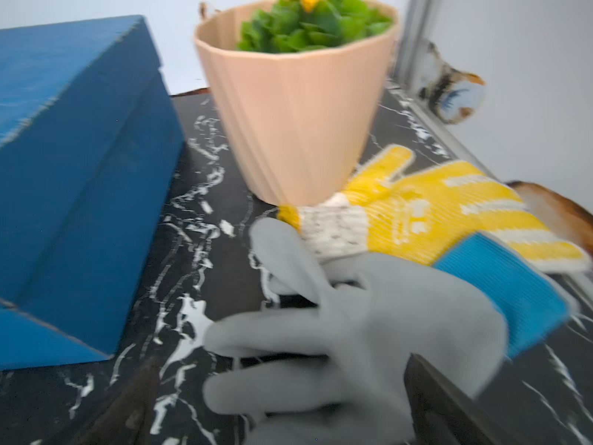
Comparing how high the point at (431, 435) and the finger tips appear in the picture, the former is lower.
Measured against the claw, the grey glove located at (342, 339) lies right.
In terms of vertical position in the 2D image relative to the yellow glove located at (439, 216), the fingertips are further down.
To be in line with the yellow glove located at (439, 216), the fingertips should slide 12 cm right.
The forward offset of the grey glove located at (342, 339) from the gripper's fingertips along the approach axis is 3 cm.
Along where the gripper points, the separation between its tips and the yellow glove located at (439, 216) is 12 cm.
